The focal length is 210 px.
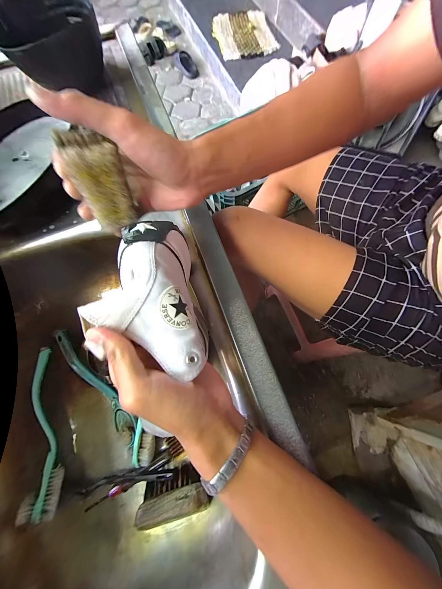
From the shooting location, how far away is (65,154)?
17.1 centimetres

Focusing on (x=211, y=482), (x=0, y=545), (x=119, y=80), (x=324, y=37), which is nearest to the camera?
(x=211, y=482)

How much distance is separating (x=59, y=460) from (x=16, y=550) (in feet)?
0.299

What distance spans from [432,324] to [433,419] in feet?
1.833

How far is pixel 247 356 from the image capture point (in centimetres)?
23.2

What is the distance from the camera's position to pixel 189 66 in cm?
150.8

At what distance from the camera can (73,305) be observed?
37.9cm

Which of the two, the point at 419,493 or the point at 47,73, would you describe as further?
the point at 419,493

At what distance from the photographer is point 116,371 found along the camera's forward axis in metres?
0.149

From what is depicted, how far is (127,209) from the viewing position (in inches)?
9.10

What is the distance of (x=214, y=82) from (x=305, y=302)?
1882mm

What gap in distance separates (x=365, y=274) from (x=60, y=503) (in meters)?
0.547

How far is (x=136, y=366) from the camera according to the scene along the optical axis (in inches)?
6.02

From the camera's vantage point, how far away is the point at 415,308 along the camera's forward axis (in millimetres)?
293

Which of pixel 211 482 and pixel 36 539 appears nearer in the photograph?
pixel 211 482

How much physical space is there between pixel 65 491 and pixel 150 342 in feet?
1.076

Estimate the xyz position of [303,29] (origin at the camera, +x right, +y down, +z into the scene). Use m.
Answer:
(0.481, -1.545, 1.197)

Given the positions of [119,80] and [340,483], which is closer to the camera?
[119,80]

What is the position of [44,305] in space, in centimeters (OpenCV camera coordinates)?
(-30.4, 2.0, 35.3)

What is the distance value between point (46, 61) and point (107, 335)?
46.8cm

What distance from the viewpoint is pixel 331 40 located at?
3.299ft

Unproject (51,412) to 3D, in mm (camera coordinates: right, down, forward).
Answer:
(-277, 193, 336)

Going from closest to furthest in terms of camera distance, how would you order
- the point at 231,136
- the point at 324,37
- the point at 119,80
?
1. the point at 231,136
2. the point at 119,80
3. the point at 324,37
